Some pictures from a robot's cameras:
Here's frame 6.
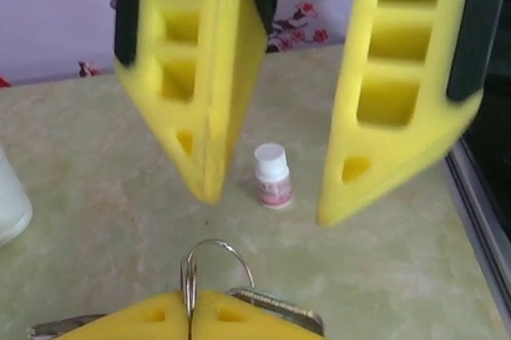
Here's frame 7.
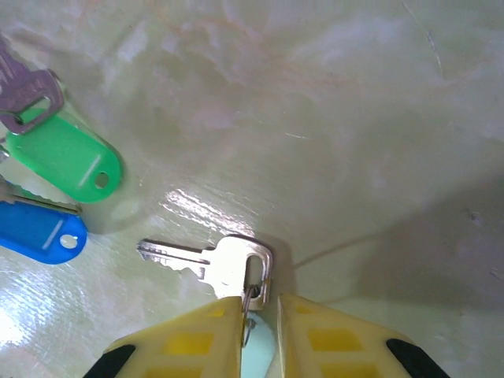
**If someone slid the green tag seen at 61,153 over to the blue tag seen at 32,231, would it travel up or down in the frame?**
down

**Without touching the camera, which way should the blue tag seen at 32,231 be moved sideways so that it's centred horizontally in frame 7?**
right

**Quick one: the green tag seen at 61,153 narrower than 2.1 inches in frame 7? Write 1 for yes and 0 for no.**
1

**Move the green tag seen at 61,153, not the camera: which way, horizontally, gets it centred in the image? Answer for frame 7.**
right

